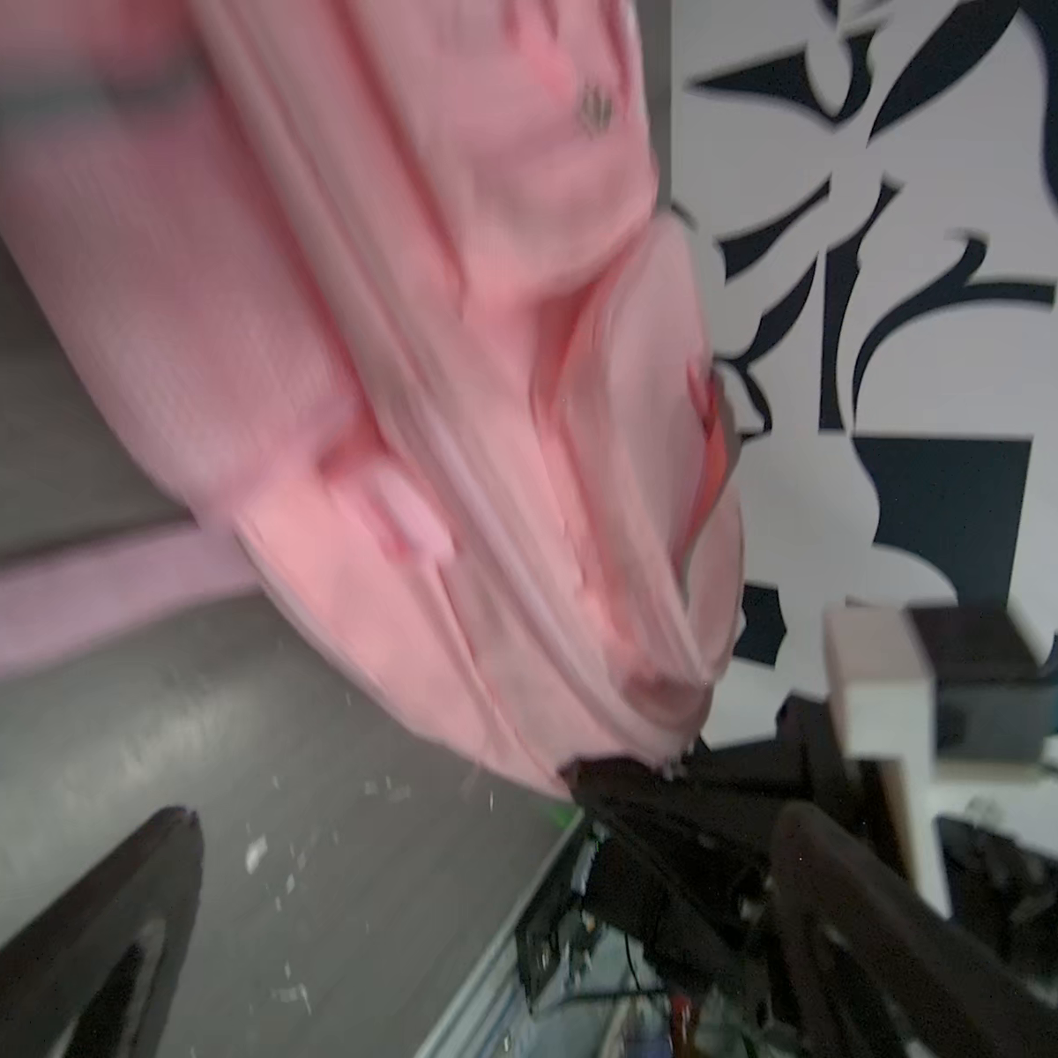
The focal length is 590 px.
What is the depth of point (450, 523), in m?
0.178
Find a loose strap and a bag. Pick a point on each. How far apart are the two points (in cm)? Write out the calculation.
Loose strap: pixel (24, 622), depth ≈ 17.4 cm
Bag: pixel (344, 320), depth ≈ 15.1 cm
Difference across the image ≈ 12.5 cm
Depth difference = 17.4 - 15.1 = 2.3 cm
Total distance = √(difference across the image² + depth difference²) = √(12.5² + 2.3²) = 12.7 cm
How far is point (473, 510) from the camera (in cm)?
16.9
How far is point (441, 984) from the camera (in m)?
0.366
